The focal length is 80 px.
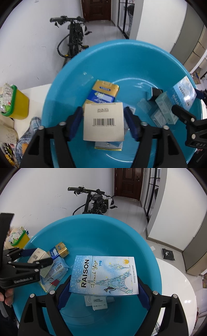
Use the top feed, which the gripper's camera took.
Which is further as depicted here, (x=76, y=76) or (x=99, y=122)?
(x=76, y=76)

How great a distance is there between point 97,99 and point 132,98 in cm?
9.4

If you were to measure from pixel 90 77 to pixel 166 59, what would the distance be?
19.6cm

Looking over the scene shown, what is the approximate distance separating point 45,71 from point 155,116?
100.5cm

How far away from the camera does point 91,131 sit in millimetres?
87

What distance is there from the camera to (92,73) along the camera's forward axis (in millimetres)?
163

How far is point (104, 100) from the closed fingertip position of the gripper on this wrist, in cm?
2.1

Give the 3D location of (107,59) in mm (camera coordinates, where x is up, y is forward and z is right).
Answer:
(59, 165, 8)

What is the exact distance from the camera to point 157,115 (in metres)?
0.149

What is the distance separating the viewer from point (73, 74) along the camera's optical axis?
12.9 cm

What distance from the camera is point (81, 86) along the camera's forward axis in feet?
0.495

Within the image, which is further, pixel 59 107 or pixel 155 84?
pixel 155 84

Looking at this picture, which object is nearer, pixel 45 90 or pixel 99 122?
pixel 99 122

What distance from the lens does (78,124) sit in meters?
0.091

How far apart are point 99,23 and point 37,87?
3394 millimetres

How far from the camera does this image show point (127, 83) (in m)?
0.206

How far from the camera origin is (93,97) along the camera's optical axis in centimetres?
15.7

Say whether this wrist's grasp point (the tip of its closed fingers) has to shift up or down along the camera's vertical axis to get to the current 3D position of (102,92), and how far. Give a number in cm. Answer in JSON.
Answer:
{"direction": "up", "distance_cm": 2.4}

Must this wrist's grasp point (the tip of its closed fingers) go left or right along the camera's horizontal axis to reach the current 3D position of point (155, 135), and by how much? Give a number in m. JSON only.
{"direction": "right", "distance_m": 0.056}

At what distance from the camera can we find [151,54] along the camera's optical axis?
16.2cm

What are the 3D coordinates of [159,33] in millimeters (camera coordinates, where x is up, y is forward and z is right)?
(916, 868, 958)

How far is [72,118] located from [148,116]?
0.178m

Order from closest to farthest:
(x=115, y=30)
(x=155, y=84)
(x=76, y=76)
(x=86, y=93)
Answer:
(x=76, y=76) < (x=86, y=93) < (x=155, y=84) < (x=115, y=30)

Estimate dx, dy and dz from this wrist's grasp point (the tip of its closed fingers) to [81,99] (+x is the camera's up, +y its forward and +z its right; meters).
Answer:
(0.009, 0.025, -0.044)

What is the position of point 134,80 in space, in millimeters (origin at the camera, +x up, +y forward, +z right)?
(20, 208, 86)

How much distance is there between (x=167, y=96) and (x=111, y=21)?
372.8 centimetres

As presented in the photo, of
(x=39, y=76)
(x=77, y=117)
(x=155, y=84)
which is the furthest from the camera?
(x=39, y=76)
